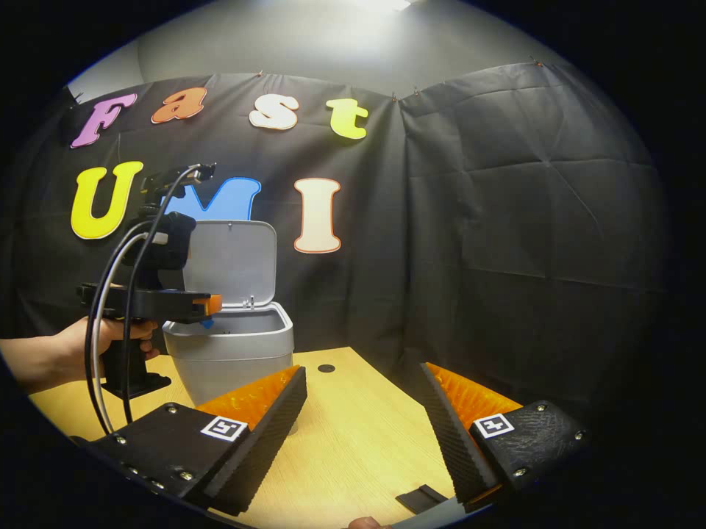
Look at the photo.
Operator: How far is pixel 287,269 from me, looking through this camera? (Unit: mm)
Robot: 747
Operator: what is distance of pixel 407,267 to the camera
(Unit: mm)
Robot: 959
Operator: Camera-to-pixel 337,347 range? (Unit: mm)
Robot: 856
